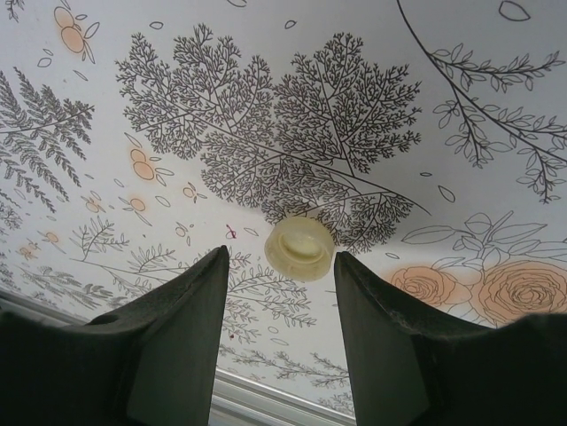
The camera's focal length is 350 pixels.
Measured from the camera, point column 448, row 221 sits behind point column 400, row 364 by 0.072 metres.
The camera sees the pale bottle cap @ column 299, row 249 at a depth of 0.160 metres.
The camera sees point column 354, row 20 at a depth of 0.107 metres.
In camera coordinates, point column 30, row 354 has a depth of 0.038 metres.
